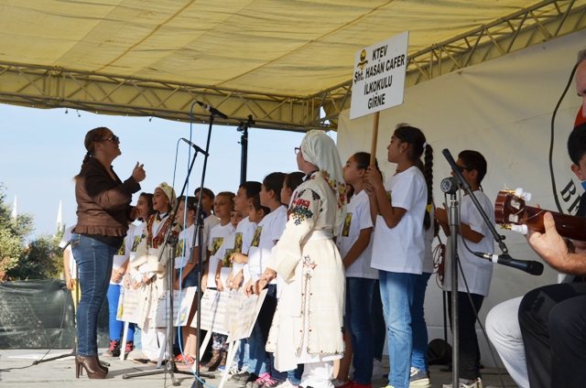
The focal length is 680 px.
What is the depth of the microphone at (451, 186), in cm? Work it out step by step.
Opposite edges: (440, 185), (459, 185)
Actual size across the line of sight ≈ 8.1 cm
Size in pixels = 459 − 440 = 19 px
Depth = focal length × actual size ÷ size in pixels = 680 × 8.1 ÷ 19 = 289.9 cm
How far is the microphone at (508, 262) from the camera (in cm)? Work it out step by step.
Opposite edges: (473, 252), (542, 273)
Actual size across the line of sight ≈ 27.8 cm
Size in pixels = √((542 − 473)² + (273 − 252)²) = 72 px
Depth = focal length × actual size ÷ size in pixels = 680 × 27.8 ÷ 72 = 262.6 cm
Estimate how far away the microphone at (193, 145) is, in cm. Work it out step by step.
Opposite edges: (181, 138), (207, 156)
Actual size across the line of sight ≈ 21.6 cm
Size in pixels = √((207 − 181)² + (156 − 138)²) = 32 px
Depth = focal length × actual size ÷ size in pixels = 680 × 21.6 ÷ 32 = 459.0 cm
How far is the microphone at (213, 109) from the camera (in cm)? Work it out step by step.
Opposite edges: (196, 102), (227, 118)
Actual size across the line of sight ≈ 23.7 cm
Size in pixels = √((227 − 196)² + (118 − 102)²) = 35 px
Depth = focal length × actual size ÷ size in pixels = 680 × 23.7 ÷ 35 = 460.5 cm
